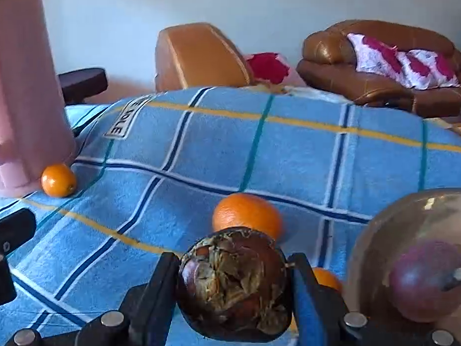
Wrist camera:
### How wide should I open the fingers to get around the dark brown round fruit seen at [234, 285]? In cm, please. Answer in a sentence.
My estimate is 3.9 cm.

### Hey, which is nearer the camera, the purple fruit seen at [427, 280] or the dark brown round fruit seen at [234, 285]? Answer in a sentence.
Pretty sure it's the dark brown round fruit.

